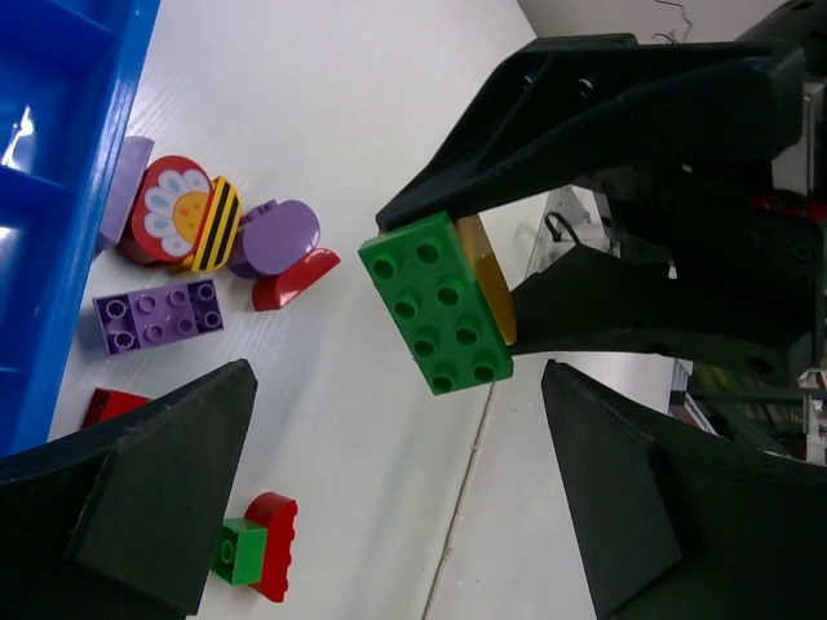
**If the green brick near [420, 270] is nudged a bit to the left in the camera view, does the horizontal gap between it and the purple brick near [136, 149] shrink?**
yes

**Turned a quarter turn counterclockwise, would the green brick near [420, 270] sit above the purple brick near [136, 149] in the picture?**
yes

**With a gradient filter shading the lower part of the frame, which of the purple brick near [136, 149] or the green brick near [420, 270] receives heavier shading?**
the green brick

